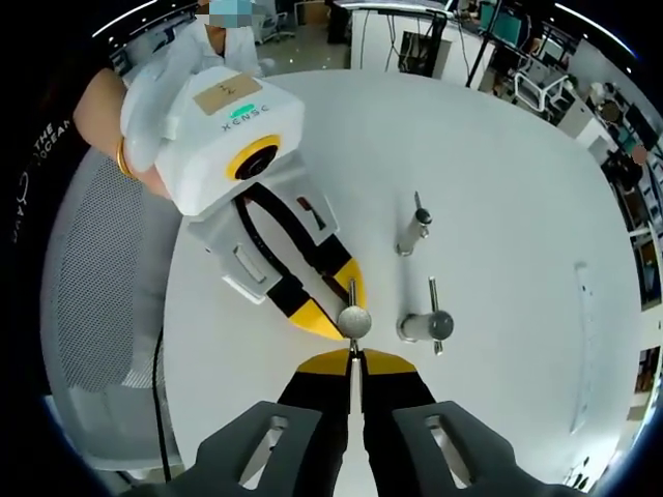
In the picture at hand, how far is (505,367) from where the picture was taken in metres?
0.162

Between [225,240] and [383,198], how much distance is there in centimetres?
16.5

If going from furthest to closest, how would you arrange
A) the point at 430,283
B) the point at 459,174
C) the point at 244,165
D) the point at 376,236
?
the point at 459,174 → the point at 376,236 → the point at 430,283 → the point at 244,165

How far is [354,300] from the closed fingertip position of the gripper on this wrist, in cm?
3.9

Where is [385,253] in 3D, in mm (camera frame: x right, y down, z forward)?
(38, 1, 205)

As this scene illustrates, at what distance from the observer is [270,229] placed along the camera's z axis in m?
0.212

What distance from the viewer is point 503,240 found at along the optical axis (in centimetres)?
21.1

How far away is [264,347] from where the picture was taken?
0.568 ft

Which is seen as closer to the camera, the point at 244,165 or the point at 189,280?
the point at 244,165

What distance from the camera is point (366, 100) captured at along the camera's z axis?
11.64 inches

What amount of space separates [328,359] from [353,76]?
0.467m

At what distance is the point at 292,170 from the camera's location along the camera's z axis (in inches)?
5.19

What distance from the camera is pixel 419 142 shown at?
10.24 inches

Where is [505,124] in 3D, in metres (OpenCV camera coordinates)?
(0.327, -0.261, 0.303)

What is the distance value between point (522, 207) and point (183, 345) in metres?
0.450

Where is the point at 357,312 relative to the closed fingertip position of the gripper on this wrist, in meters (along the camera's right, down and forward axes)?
(0.004, -0.026, 0.001)

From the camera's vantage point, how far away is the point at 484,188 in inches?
9.31

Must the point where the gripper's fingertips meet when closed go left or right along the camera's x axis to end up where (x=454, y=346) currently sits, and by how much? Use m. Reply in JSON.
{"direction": "right", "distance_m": 0.097}

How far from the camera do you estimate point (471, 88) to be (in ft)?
4.231

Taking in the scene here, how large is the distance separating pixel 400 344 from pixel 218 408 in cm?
19.0

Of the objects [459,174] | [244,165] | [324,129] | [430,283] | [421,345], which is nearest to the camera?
[244,165]

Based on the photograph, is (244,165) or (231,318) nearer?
(244,165)

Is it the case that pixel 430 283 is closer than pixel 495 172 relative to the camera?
Yes

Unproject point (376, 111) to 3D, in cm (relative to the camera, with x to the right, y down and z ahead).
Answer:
(4.8, -21.6, 28.4)

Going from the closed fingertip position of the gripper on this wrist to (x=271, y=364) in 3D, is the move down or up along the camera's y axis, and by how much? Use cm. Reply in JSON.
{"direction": "down", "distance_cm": 3.7}

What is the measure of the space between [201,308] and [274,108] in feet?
0.660
